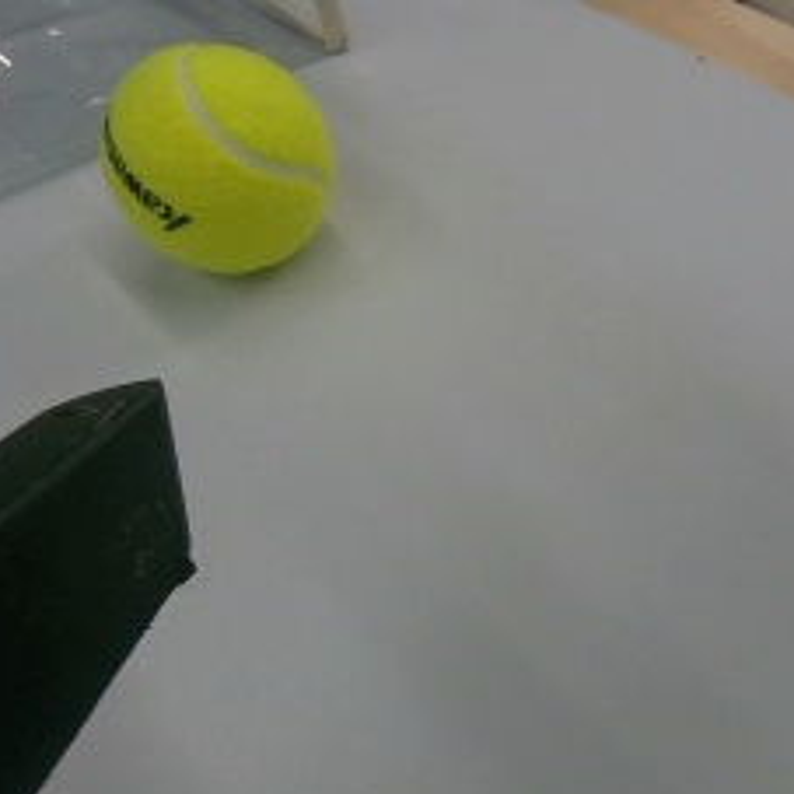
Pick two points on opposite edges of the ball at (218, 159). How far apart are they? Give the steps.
Real span ≈ 6.3 cm
Edges: (103, 159), (334, 159)
Span in pixels = 334 − 103 = 231 px
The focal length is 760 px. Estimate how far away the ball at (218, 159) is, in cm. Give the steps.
Depth = focal length × real span / span in pixels = 760 × 6.3 / 231 = 20.7 cm
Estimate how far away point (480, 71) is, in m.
0.328
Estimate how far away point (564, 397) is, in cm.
22.6
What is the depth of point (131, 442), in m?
0.078
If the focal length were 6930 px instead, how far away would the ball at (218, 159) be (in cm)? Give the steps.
Depth = focal length × real span / span in pixels = 6930 × 6.3 / 231 = 189.0 cm
